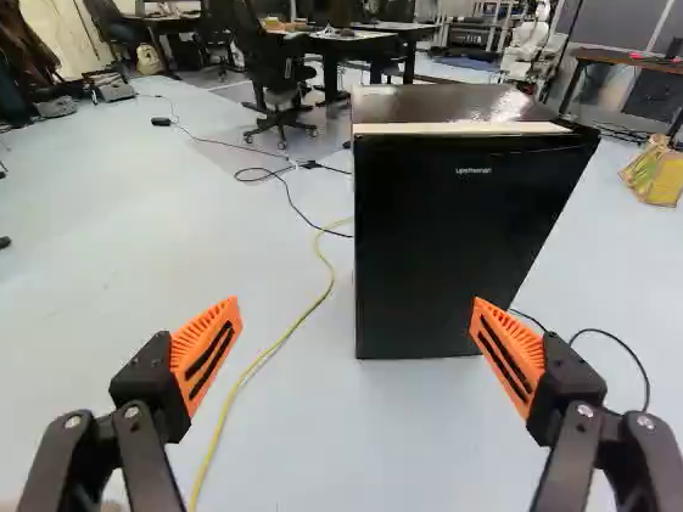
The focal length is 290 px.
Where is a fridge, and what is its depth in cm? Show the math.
Position in the image: (460, 232)
Edges: (355, 222), (558, 218)
Apparent size = √((558 − 355)² + (222 − 218)²) = 203 px
Real size ≈ 45.4 cm
Distance = focal length × real size / apparent size = 290 × 45.4 / 203 = 64.9 cm
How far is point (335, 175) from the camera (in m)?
2.075
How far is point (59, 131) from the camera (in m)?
2.908
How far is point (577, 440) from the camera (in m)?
0.094
